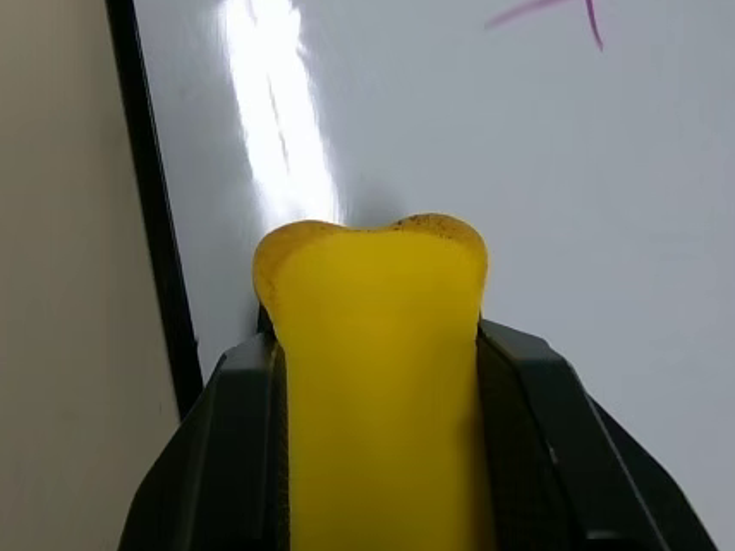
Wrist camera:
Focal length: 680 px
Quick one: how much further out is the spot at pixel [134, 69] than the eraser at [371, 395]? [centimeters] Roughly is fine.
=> 4 cm.
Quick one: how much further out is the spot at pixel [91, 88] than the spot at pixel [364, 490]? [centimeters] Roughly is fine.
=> 4 cm.
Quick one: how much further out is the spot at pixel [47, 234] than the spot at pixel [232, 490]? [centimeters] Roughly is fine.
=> 5 cm.
